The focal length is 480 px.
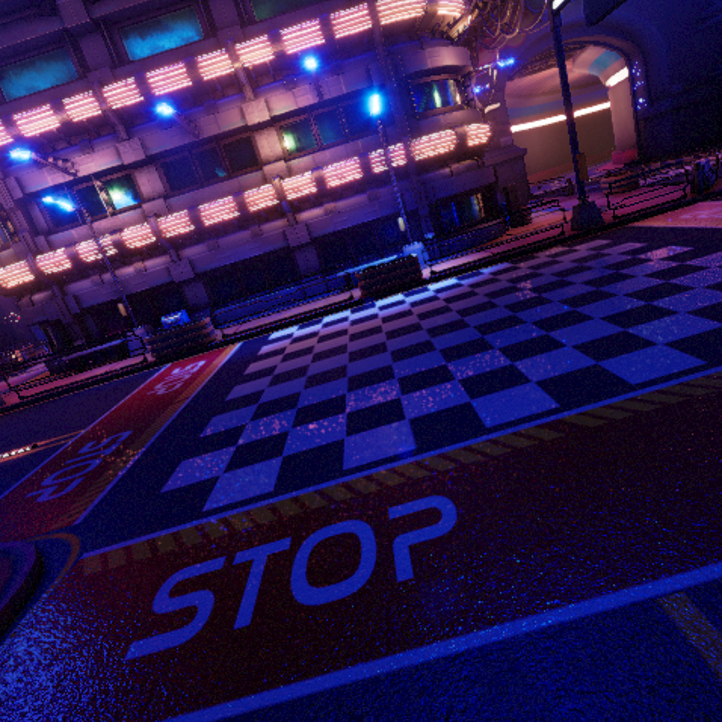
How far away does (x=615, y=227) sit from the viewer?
16.1 meters

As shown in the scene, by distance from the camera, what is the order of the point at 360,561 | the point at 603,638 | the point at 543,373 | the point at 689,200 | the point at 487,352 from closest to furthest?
1. the point at 603,638
2. the point at 360,561
3. the point at 543,373
4. the point at 487,352
5. the point at 689,200

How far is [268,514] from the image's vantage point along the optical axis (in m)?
5.48

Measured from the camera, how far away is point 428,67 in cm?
1860

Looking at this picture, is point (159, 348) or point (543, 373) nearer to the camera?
point (543, 373)

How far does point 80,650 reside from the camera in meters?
4.32

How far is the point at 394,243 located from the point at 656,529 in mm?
18531

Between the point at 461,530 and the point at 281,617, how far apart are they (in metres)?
1.65

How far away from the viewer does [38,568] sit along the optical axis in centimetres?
576

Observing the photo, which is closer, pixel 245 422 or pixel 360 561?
pixel 360 561

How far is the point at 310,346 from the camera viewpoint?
12.9 metres

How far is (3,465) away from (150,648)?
30.0 feet

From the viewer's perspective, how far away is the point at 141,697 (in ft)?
11.8

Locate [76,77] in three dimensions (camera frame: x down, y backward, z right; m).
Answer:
(-10.74, -19.09, -10.75)

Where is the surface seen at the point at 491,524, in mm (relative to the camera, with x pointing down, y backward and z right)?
(1428, -4130, 1145)

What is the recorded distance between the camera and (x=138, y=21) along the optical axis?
60.7 feet

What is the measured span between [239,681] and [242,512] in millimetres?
2371

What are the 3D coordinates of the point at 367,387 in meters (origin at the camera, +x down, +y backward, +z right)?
(0.47, -8.48, 0.14)

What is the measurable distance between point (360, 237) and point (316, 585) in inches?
716

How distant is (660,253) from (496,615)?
10.9m

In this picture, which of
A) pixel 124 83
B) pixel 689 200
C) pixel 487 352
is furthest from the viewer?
pixel 124 83

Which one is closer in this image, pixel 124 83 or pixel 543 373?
pixel 543 373

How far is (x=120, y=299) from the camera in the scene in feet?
68.9
